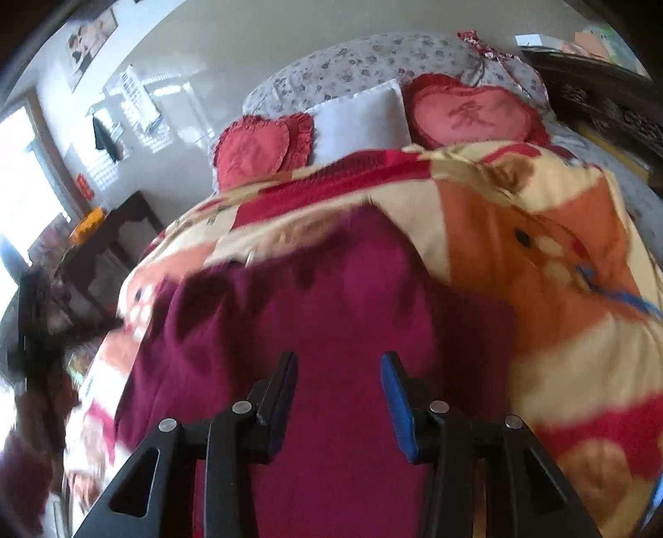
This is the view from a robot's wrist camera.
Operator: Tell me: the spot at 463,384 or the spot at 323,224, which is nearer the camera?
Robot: The spot at 463,384.
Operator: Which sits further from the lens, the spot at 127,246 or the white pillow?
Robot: The spot at 127,246.
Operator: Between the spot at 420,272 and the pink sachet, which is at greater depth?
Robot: Not in frame.
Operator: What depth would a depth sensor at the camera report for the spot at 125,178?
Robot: 1252 millimetres.
